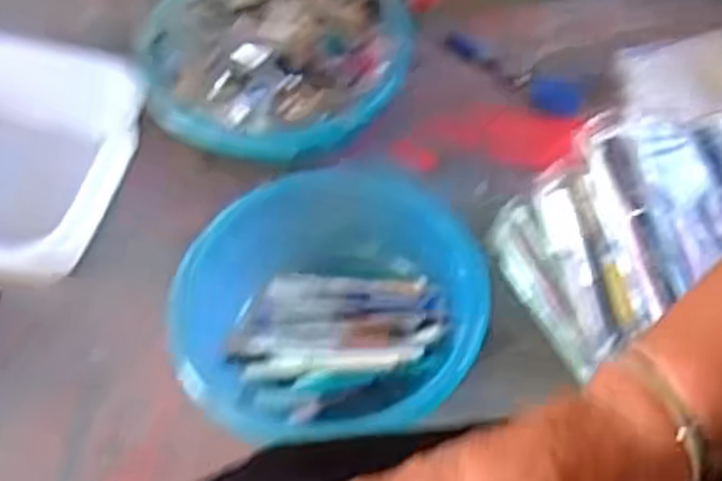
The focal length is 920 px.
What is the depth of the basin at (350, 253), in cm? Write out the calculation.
Endpoints: (167, 305), (493, 305)
Physical size ≈ 25.4 cm
Apparent size = 493 - 167 = 326 px
Depth = focal length * physical size / apparent size = 920 * 25.4 / 326 = 71.7 cm
